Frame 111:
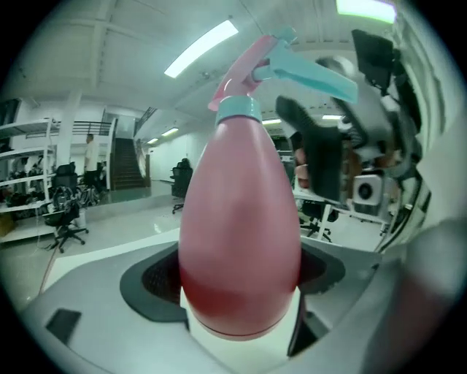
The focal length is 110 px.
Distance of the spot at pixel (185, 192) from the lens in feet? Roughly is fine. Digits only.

8

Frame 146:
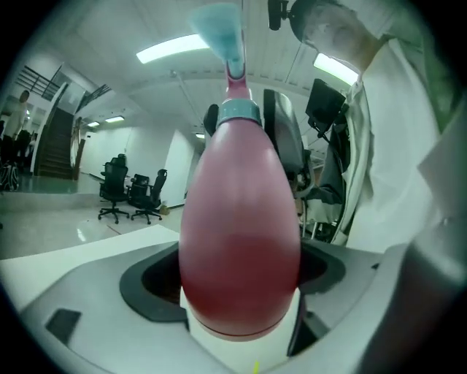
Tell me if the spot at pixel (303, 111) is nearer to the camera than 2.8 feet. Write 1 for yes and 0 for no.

0

